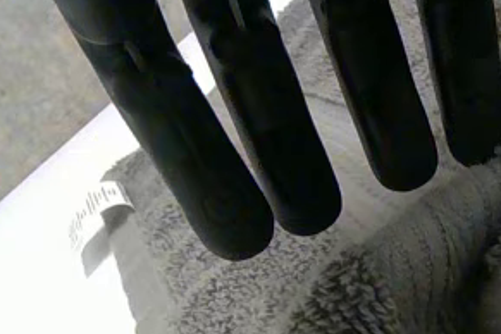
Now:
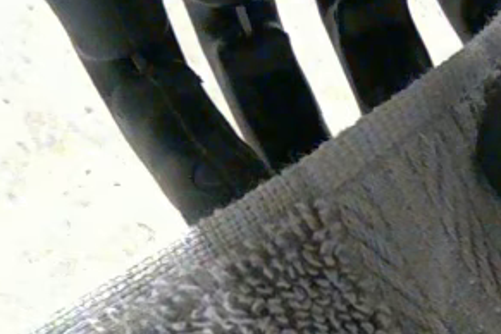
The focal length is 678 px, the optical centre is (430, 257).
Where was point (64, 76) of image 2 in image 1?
out of view
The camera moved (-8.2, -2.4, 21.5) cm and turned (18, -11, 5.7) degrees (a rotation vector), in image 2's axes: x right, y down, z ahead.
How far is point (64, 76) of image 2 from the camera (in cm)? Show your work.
Same point in image 1: out of view, so can't triangulate
Depth ≈ 44.7 cm
